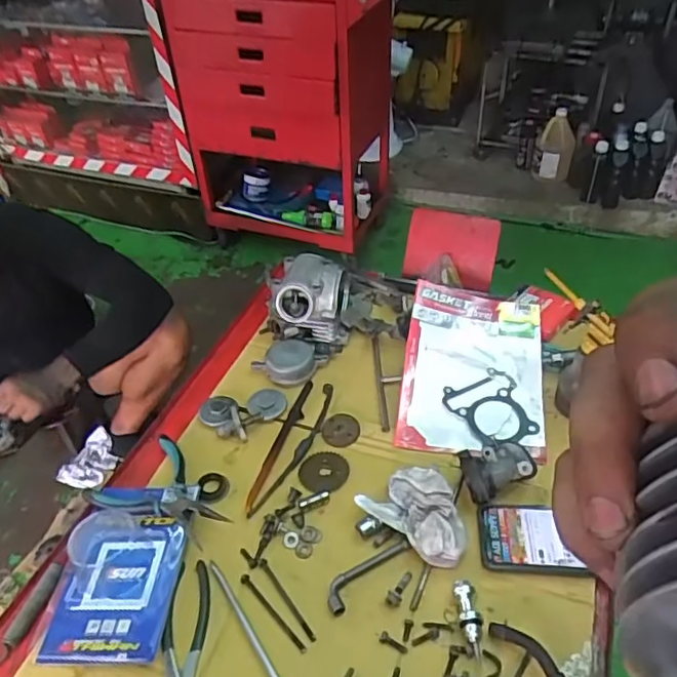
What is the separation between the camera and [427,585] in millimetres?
645

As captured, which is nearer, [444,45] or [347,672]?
[347,672]

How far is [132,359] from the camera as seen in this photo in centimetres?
144.3

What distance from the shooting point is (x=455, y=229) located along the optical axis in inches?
40.89

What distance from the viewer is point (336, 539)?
695 mm

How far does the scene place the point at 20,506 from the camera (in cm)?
155.3

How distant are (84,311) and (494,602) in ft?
3.70

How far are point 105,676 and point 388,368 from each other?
19.97 inches

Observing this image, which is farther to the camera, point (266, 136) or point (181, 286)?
point (181, 286)

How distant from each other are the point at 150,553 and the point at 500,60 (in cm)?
243.3

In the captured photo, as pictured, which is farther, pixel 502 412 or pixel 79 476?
pixel 79 476

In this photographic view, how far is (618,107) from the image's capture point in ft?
8.29

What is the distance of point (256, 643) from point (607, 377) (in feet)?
1.83

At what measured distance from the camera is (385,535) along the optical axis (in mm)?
688

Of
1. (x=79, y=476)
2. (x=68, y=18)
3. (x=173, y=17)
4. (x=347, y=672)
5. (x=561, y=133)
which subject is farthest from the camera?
(x=561, y=133)

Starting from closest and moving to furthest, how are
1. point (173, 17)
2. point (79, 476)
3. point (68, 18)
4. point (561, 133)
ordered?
point (79, 476) < point (173, 17) < point (68, 18) < point (561, 133)

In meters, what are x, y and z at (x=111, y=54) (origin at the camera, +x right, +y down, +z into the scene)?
(-0.784, -0.979, 2.093)

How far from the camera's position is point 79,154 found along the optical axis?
2476 mm

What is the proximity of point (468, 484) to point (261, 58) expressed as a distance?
1582 millimetres

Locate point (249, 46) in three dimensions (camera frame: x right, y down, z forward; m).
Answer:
(-0.272, -0.894, 1.858)

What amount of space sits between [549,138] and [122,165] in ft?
5.61

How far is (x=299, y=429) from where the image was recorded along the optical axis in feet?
2.68

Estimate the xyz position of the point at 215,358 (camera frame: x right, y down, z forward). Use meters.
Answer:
(-0.192, 0.031, 0.949)
